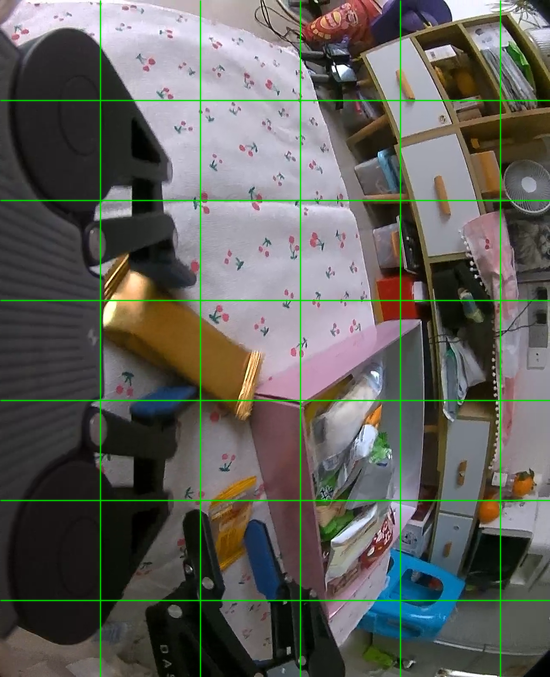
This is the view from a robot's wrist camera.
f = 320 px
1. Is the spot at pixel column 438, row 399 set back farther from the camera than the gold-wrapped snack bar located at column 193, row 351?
Yep.
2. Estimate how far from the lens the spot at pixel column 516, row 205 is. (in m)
0.665 m from the camera.
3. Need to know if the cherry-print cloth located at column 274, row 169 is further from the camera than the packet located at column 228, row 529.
Yep.
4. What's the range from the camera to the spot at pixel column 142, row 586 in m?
0.133 m from the camera.
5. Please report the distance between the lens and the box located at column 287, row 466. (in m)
The box located at column 287, row 466 sits about 0.176 m away.
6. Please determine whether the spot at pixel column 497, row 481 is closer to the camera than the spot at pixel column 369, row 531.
Nope.
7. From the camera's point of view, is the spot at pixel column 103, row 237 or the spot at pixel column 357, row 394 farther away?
The farther one is the spot at pixel column 357, row 394.
